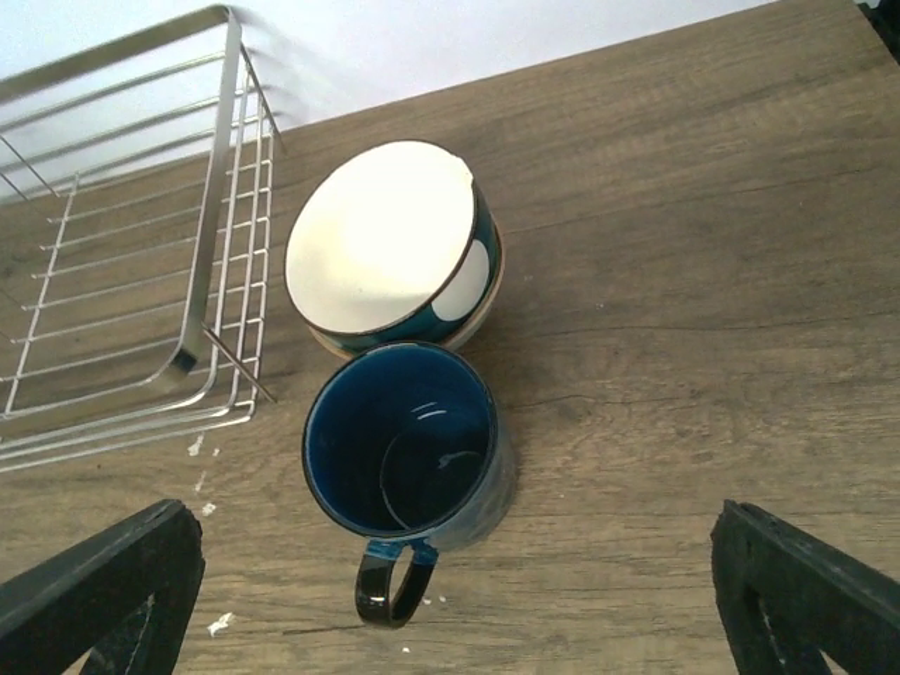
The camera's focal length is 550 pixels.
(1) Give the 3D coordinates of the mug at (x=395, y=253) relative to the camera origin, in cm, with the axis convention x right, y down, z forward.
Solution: [-2.6, -4.3, 28.0]
